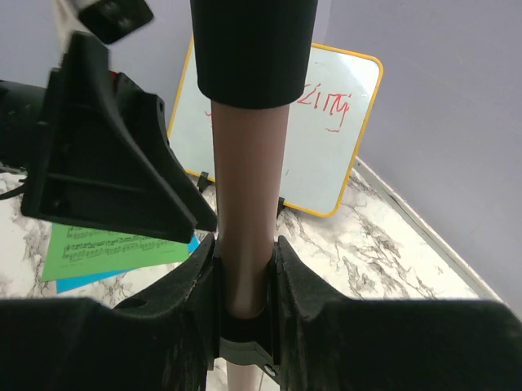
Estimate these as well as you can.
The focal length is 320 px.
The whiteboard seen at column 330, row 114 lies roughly 44 centimeters from the fingertips.
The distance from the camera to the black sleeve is 6 centimeters.
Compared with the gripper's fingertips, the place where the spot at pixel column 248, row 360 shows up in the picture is lower.
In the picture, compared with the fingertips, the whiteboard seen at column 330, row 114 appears higher.
